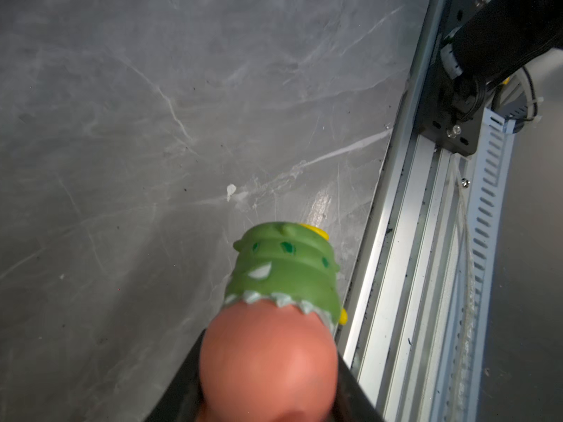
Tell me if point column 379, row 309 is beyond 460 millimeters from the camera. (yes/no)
no
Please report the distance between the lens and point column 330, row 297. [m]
0.079 meters
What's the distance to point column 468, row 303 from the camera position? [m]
0.239 meters
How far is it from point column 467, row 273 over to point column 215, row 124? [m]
0.270 meters
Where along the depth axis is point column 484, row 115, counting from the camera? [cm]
28.8 centimeters
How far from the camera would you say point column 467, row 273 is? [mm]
244 millimeters
